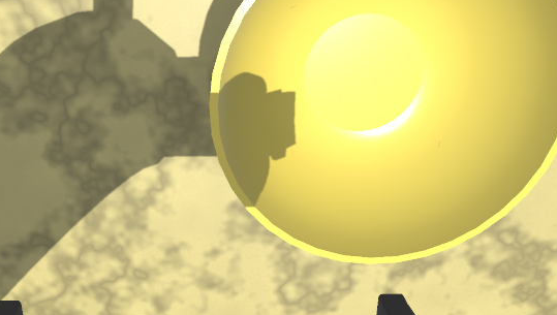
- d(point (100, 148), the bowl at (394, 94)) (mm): 132
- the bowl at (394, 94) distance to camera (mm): 265
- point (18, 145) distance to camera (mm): 262
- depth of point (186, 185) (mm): 277
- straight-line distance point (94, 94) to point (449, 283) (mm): 198
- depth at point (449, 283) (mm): 310
